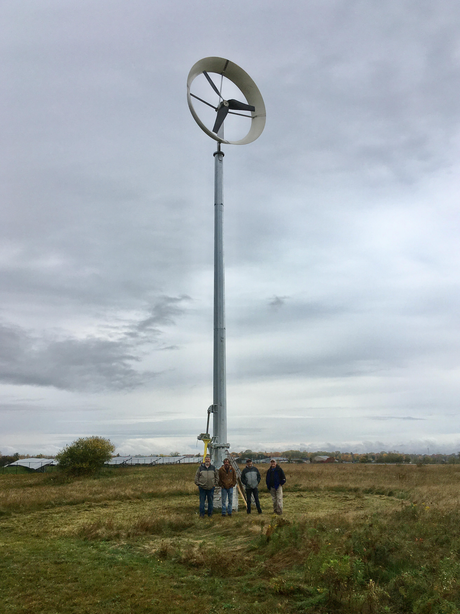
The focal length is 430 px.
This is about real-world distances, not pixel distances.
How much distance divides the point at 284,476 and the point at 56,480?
24.5 meters

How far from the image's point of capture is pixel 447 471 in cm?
3759

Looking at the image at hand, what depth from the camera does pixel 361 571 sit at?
6848mm

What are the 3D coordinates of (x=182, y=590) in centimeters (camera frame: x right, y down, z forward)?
(-80, 476, 720)

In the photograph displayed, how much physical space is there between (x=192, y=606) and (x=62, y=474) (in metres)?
31.7

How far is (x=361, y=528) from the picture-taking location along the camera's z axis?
942 cm

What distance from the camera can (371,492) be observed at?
2102cm

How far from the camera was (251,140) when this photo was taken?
66.3ft

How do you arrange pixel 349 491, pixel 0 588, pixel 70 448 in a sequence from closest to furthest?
pixel 0 588 → pixel 349 491 → pixel 70 448

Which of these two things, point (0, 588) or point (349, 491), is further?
point (349, 491)

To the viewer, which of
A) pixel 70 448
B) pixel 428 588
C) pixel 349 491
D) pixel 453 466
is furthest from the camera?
pixel 453 466

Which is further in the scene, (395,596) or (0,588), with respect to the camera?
(0,588)

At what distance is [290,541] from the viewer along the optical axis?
8.97 meters

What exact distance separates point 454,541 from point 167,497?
586 inches

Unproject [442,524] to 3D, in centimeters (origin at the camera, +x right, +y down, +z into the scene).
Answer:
(465, 476, 938)

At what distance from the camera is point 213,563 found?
323 inches

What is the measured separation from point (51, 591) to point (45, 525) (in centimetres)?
734

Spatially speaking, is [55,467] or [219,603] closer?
[219,603]

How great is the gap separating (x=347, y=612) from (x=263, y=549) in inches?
140

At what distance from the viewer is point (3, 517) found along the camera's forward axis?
15.1 meters

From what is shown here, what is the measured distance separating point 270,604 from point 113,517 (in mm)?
9899

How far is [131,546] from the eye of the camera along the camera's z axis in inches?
398

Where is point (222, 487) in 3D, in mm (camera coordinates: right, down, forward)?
(-251, 5873, 13984)
